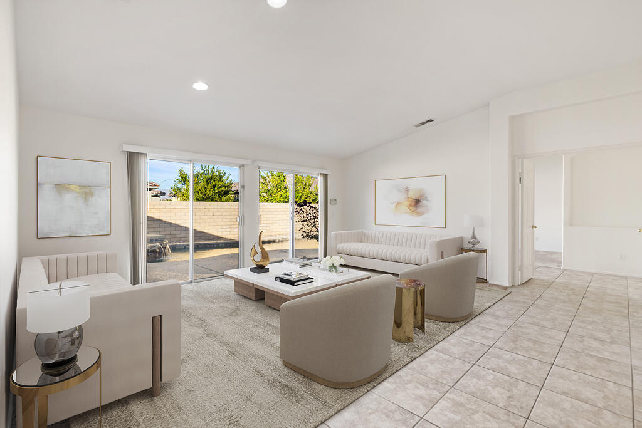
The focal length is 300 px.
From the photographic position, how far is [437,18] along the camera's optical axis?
2846 mm

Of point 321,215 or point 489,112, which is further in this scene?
point 321,215

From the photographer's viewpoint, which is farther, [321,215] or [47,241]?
[321,215]

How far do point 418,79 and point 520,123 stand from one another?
2.21 m

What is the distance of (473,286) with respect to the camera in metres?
3.43

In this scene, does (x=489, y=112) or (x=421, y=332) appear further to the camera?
(x=489, y=112)

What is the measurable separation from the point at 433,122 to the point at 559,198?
5.33 m

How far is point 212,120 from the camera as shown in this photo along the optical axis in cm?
462

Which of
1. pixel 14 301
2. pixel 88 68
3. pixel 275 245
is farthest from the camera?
pixel 275 245

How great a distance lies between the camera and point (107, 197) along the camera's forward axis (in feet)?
13.8

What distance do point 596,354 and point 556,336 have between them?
351 millimetres

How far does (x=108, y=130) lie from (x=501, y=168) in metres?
6.12

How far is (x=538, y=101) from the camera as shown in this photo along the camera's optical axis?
4484 mm

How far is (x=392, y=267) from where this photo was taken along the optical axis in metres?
5.54

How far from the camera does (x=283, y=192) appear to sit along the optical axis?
6.64 m

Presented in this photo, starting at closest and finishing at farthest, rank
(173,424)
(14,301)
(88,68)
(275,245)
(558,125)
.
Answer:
(173,424) < (14,301) < (88,68) < (558,125) < (275,245)

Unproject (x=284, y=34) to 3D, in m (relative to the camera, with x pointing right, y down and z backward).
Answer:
(-0.35, -1.73, -2.85)

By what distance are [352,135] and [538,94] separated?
3099mm

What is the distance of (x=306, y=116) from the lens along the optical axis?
4895 mm

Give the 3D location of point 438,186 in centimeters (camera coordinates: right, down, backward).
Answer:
(238, -56, -598)

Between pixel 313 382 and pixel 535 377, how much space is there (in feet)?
5.50

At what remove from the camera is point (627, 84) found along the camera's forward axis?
152 inches

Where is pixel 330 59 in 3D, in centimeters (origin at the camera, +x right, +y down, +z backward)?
(10, -175, -335)
